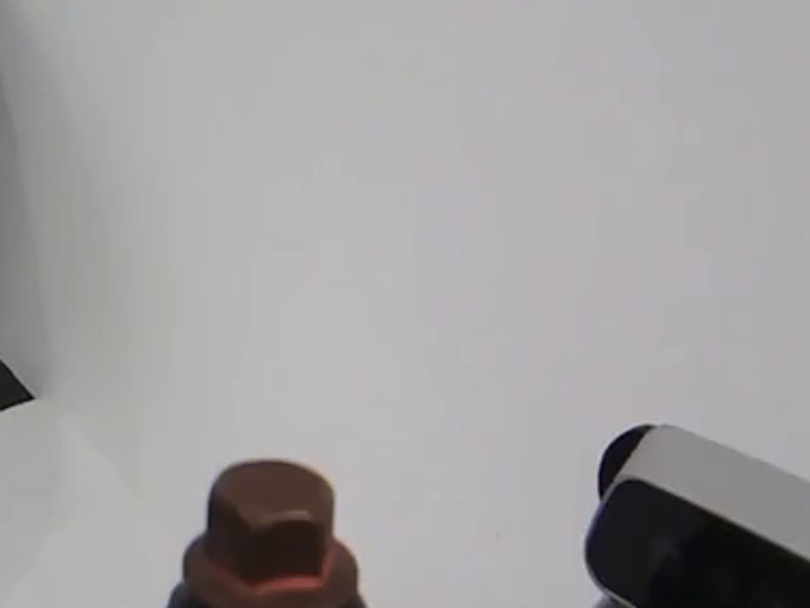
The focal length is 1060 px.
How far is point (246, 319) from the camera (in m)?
0.561
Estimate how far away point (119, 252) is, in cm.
58.6
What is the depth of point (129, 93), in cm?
56.4
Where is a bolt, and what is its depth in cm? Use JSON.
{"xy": [269, 514], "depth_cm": 9.6}
